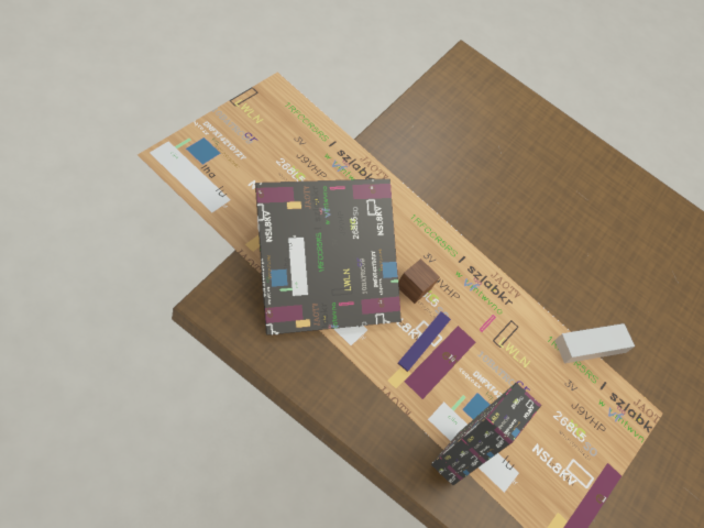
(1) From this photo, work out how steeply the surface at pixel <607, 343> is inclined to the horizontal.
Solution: 0°
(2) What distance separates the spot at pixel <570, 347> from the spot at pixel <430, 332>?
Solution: 154 millimeters
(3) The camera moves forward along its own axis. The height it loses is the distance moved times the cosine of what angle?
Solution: 34°
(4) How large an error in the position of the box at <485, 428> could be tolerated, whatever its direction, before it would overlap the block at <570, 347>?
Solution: 152 millimeters
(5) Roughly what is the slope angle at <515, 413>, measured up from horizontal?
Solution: 0°
